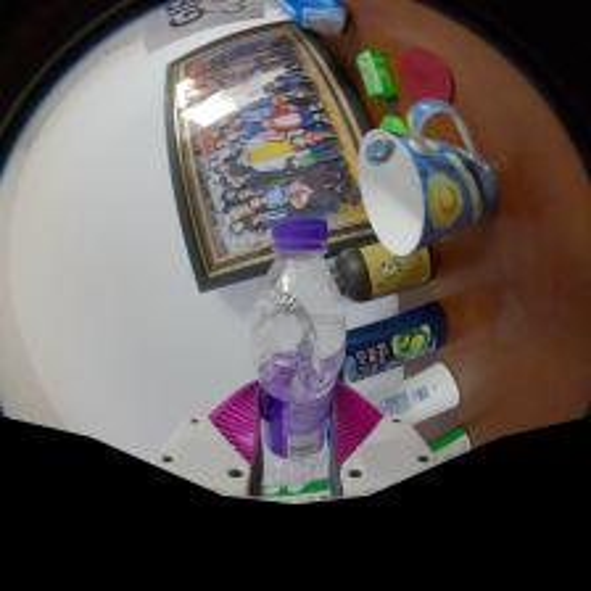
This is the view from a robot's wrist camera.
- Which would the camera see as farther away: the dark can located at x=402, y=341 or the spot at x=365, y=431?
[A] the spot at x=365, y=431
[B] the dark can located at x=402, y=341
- B
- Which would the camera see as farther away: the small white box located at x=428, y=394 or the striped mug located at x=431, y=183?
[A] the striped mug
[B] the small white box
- B
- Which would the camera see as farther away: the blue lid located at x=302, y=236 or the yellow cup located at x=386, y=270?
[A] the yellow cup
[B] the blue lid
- A
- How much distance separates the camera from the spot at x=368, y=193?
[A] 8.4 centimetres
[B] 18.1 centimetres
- B
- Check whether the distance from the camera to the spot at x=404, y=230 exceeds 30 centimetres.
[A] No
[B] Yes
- A
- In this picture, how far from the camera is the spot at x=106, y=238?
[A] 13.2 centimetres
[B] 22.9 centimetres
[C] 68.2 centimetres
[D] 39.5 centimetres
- D
